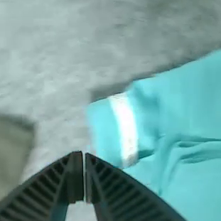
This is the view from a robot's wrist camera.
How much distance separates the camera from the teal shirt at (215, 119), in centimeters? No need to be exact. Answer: roughly 24 cm
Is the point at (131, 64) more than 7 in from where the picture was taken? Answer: yes
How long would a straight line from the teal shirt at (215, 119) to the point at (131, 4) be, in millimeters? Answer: roughly 105 mm
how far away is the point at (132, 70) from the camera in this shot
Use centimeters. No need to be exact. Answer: roughly 24 cm
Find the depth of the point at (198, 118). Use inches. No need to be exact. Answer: roughly 10 in
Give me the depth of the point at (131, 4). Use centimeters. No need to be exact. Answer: roughly 23 cm
